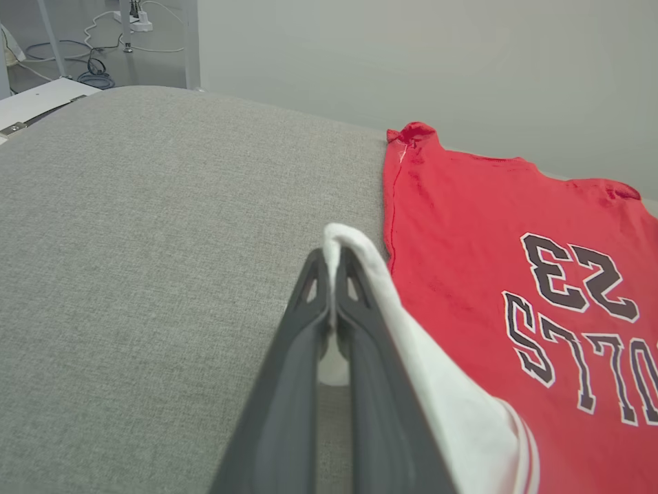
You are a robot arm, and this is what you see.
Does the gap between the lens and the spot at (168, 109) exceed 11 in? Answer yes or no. yes
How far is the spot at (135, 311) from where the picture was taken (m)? It's roughly 0.191 m from the lens.
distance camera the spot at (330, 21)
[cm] 54.9 cm or so.
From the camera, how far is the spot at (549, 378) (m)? Depth: 0.213 m.
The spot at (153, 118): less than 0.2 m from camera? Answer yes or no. no
